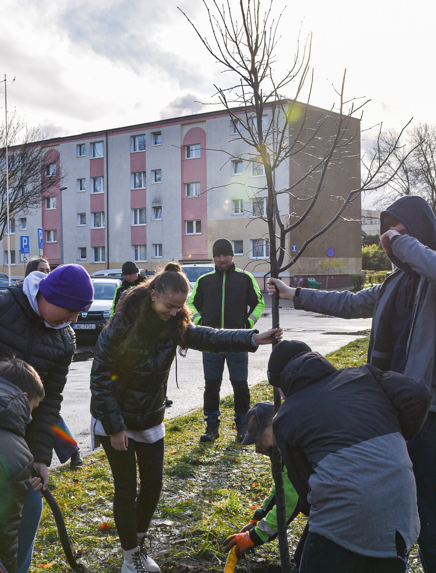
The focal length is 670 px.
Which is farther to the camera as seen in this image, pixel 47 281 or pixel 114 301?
pixel 114 301

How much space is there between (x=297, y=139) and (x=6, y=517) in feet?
10.3

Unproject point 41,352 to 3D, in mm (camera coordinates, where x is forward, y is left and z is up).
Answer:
(3385, 909, -342)

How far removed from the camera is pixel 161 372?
379 cm

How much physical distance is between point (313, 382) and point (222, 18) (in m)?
3.06

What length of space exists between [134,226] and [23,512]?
148 feet

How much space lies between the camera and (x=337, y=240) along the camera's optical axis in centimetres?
4780

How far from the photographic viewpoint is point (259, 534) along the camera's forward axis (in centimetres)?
383

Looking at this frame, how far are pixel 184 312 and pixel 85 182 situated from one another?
47.6 m

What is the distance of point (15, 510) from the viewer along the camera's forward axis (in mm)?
2424

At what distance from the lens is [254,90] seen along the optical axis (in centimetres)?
463

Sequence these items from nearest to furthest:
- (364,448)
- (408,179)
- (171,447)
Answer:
(364,448), (171,447), (408,179)

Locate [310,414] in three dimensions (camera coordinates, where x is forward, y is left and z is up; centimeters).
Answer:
(243, -33, -46)

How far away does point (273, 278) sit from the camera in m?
3.60

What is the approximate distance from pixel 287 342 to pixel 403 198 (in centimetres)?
103

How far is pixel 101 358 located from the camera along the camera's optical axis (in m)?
3.69

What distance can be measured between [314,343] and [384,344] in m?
14.1

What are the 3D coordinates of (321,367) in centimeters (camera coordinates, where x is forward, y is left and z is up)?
(253, -39, -31)

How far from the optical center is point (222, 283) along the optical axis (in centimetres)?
763

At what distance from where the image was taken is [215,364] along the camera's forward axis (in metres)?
7.46

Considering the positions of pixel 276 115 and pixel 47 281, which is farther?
pixel 276 115

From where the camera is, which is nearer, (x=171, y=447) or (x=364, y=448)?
(x=364, y=448)

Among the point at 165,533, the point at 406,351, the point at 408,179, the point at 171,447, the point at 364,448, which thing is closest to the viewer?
the point at 364,448
